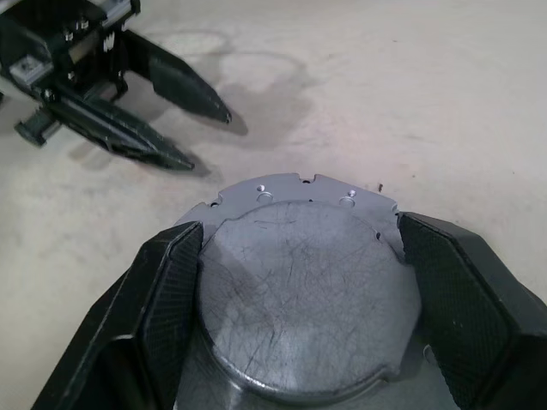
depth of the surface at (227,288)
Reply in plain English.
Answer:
The camera is 9.2 centimetres from the surface at (227,288).
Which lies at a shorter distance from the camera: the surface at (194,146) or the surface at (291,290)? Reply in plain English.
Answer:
Going with the surface at (291,290).
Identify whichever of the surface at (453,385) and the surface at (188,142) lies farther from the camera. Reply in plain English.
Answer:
The more distant is the surface at (188,142).
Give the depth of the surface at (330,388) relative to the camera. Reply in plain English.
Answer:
Looks like 7.6 centimetres.
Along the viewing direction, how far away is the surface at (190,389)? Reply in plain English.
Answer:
Maybe 8.0 centimetres.
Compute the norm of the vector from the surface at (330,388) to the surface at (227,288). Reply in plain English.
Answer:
It's about 3.5 centimetres.
